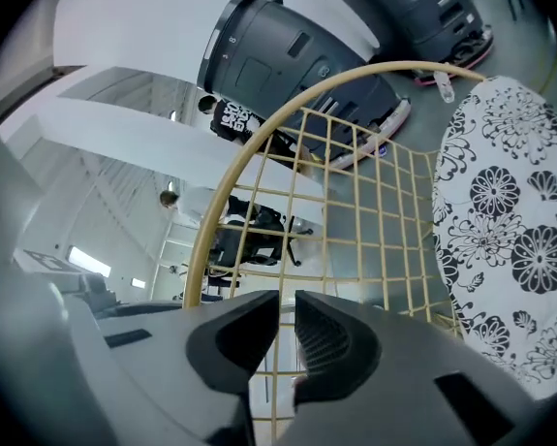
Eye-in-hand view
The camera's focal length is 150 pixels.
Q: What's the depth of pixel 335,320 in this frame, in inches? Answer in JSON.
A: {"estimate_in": 2.5}
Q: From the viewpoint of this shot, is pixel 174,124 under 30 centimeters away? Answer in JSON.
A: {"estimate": false}
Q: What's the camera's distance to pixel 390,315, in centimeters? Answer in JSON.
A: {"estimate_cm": 5.7}
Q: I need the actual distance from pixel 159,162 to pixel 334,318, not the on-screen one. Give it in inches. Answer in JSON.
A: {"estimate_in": 31.8}
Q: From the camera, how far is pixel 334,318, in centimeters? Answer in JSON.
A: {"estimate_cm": 6.5}
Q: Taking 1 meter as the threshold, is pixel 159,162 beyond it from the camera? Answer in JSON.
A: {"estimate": false}
